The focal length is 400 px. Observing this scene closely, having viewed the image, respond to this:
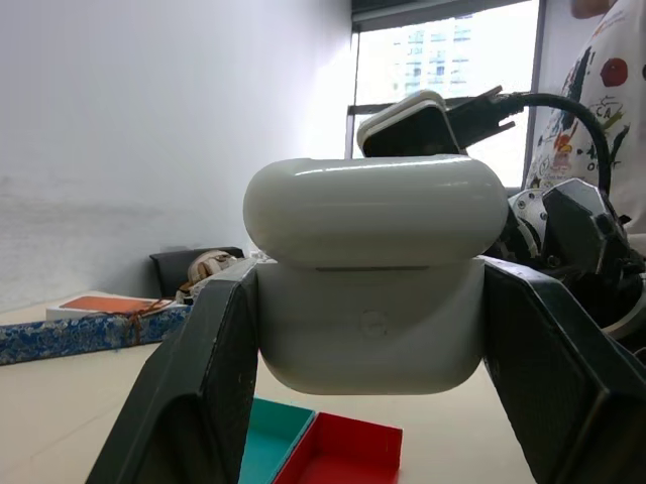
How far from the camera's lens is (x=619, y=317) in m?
0.23

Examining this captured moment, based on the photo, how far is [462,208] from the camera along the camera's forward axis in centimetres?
7.4

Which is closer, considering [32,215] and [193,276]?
[32,215]

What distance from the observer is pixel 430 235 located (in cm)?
7.6

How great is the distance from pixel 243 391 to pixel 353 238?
0.120ft

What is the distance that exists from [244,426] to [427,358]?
40 millimetres

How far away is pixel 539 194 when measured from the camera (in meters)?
0.26

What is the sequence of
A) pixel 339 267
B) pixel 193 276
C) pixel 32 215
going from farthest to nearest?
pixel 193 276 > pixel 32 215 > pixel 339 267

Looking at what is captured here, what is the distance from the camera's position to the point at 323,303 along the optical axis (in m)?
0.09

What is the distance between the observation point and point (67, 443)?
0.35 metres

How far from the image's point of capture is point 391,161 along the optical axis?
79mm

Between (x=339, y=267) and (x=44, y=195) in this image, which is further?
(x=44, y=195)

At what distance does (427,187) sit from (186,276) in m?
1.15

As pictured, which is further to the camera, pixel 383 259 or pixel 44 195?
pixel 44 195

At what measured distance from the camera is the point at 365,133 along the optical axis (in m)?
0.19

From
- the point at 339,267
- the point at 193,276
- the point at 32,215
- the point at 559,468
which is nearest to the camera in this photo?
the point at 559,468

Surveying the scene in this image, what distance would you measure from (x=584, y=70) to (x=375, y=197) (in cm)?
81.3

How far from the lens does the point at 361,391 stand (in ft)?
0.29

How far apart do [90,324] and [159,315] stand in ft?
0.32

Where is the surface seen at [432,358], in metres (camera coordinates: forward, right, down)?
(0.085, 0.024, 0.025)

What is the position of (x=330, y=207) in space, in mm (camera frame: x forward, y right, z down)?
(74, 2, -7)

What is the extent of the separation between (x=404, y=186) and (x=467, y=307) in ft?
0.10

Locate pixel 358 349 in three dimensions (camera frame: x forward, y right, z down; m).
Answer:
(0.087, 0.009, 0.023)
